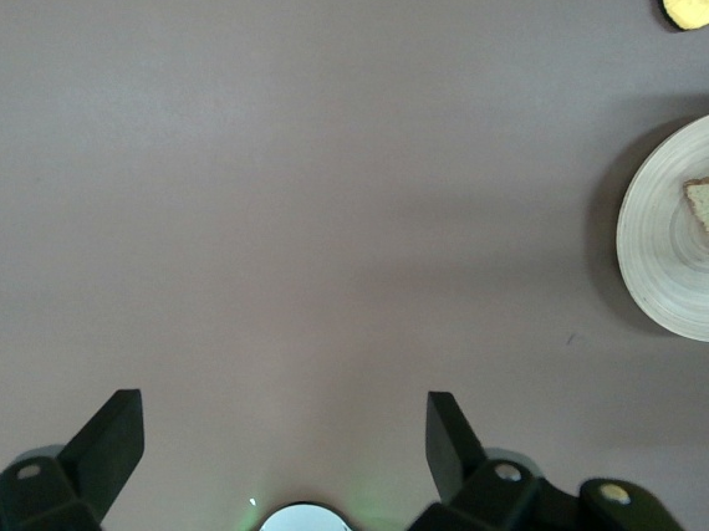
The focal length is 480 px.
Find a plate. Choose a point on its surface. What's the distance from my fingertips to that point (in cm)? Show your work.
Where the fingertips would meet: pixel (284, 420), depth ≈ 16.4 cm
Plate: pixel (659, 240), depth ≈ 61.9 cm
Ahead = object depth - fingertip depth = 61.9 - 16.4 = 45.5 cm
Right of the fingertips ≈ 45.7 cm
Down from the fingertips ≈ -5.9 cm
Distance = √(ahead² + right² + down²) = √(45.5² + 45.7² + (-5.9)²) = 64.8 cm
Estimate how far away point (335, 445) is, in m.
0.698
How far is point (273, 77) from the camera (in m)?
0.602
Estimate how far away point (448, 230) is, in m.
0.637
